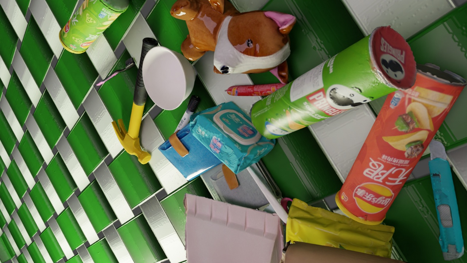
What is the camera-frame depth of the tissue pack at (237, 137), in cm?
57.9
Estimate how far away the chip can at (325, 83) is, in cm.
44.4
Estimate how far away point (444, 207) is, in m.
0.433
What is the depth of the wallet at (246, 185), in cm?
64.0
